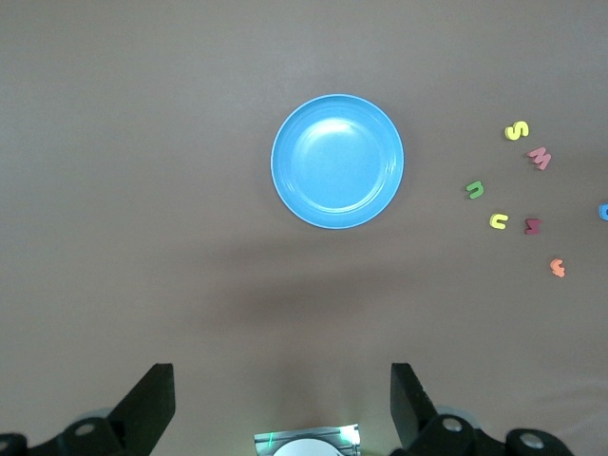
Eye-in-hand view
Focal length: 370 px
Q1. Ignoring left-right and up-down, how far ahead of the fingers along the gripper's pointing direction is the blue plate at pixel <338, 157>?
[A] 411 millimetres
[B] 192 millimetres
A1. [A]

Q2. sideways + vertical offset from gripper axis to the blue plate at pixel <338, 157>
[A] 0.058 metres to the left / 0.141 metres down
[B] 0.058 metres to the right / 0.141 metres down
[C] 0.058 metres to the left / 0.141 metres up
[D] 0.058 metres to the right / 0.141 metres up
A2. [D]

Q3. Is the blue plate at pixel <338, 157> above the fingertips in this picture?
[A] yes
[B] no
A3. [A]

